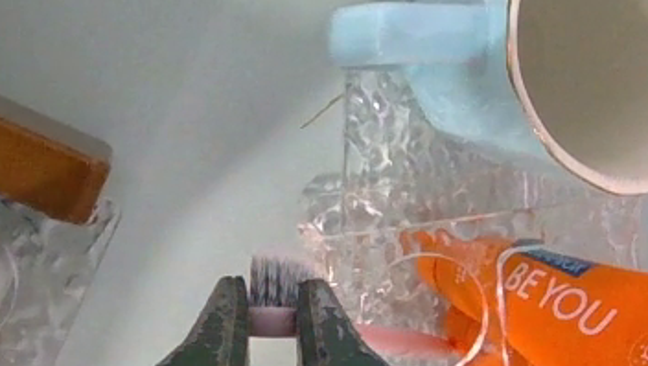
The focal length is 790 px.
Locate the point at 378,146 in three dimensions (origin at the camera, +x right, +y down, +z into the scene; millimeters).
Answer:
(20, -14, 303)

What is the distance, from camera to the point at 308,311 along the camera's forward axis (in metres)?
0.121

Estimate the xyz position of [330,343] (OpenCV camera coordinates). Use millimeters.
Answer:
(1, 22, 106)

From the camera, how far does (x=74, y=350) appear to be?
28.5cm

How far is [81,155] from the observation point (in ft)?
0.675

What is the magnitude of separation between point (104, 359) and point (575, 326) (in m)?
0.166

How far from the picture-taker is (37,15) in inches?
10.62

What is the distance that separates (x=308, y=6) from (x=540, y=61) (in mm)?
86

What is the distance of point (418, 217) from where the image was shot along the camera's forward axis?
305 millimetres

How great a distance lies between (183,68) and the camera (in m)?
0.284

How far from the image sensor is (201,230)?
292 millimetres

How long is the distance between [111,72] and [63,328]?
3.92 inches

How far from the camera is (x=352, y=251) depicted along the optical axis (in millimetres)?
305

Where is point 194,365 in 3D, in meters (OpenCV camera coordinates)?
(-0.016, 0.023, 0.098)

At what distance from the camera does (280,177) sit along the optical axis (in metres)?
0.297

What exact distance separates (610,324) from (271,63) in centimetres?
14.7

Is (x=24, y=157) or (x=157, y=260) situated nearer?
(x=24, y=157)

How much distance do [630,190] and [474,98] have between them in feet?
0.151

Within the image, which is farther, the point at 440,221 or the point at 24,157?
the point at 440,221

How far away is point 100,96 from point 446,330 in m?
0.157

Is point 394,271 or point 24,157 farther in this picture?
point 394,271
